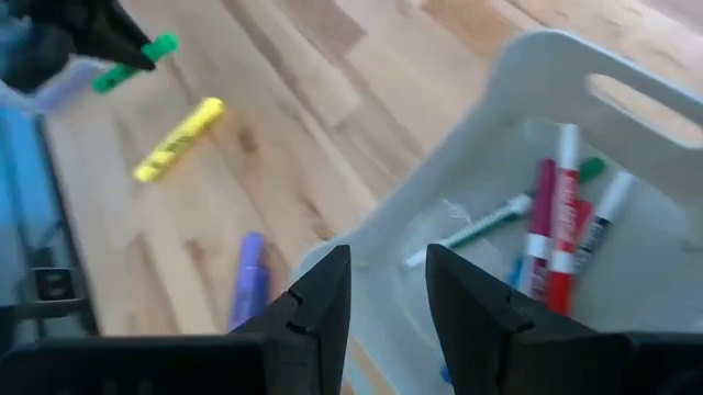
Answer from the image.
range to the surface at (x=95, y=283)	15.4 in
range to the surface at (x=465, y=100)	10.5 in
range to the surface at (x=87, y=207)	16.9 in
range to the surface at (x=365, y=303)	10.2 in
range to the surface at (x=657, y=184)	7.9 in
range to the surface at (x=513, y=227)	9.0 in
